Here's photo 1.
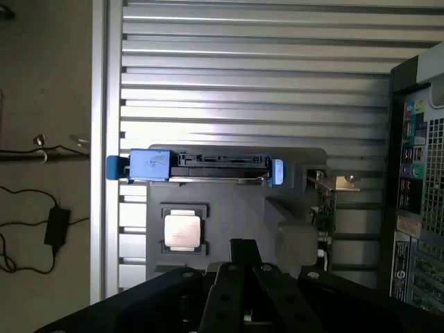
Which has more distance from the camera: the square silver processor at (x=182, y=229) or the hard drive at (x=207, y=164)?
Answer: The square silver processor
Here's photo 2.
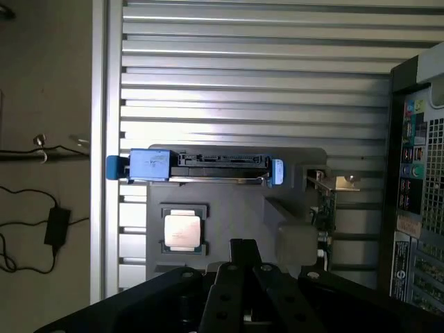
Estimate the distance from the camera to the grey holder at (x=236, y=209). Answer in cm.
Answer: 33 cm
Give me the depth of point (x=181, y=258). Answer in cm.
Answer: 33 cm
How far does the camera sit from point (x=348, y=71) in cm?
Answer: 33 cm
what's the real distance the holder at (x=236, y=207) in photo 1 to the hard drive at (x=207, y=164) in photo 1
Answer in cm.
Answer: 16 cm
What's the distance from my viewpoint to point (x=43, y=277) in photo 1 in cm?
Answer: 123 cm
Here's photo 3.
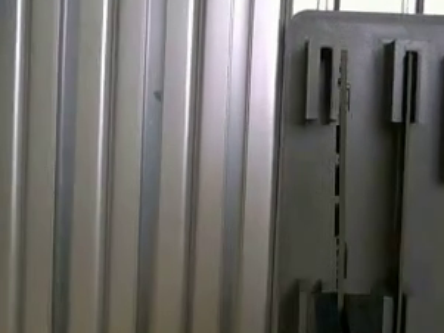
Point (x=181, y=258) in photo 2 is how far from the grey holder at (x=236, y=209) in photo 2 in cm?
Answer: 9 cm
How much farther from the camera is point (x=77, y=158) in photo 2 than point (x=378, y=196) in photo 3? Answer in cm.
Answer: 93 cm
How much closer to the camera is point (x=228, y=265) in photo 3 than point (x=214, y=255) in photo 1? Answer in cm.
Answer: 5 cm
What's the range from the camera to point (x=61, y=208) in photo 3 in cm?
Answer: 29 cm
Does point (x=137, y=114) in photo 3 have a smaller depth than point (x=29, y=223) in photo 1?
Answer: Yes
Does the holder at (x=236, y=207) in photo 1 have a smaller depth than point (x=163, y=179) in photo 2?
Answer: No
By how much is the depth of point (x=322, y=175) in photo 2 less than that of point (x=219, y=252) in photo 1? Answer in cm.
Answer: 6 cm
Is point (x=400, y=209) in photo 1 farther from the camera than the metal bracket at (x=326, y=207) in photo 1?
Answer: Yes
